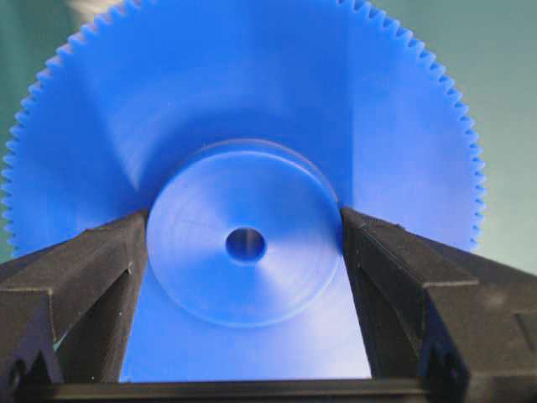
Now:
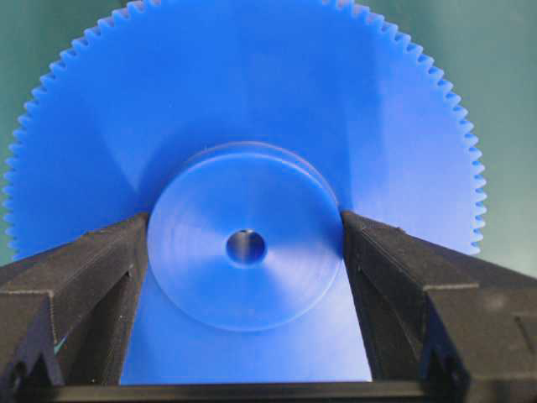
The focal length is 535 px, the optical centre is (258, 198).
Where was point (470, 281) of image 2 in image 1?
on the gripper
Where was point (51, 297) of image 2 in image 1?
on the gripper
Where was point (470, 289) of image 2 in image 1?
on the gripper
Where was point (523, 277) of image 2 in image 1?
on the gripper
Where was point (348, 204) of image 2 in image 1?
moved
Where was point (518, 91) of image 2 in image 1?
out of view
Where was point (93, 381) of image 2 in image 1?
on the gripper
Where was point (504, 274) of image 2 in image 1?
on the gripper
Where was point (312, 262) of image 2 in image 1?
moved
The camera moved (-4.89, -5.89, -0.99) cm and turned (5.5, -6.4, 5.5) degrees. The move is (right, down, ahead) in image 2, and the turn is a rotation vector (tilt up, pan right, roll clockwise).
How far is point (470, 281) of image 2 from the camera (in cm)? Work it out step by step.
Match in image 1: it moves with the camera, so can't triangulate
Estimated depth: about 9.9 cm
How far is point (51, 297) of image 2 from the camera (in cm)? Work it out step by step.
Match in image 1: it moves with the camera, so can't triangulate
Estimated depth: about 9.7 cm
